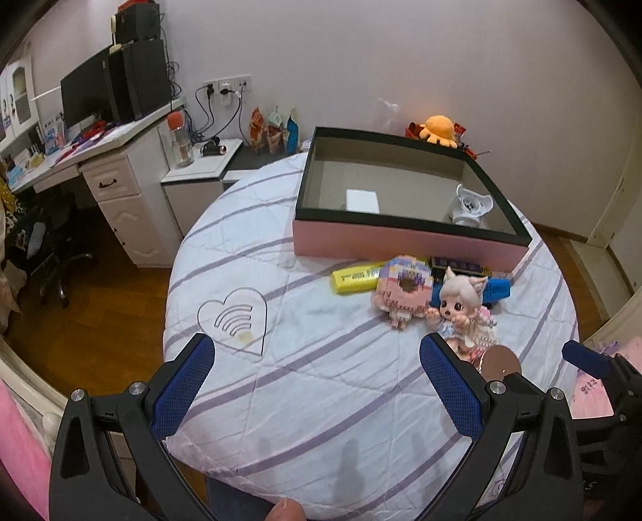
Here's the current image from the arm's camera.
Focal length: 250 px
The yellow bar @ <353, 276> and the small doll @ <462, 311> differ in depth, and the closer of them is the small doll.
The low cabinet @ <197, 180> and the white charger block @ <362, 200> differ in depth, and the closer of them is the white charger block.
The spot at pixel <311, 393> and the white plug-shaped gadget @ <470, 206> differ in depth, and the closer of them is the spot at pixel <311, 393>.
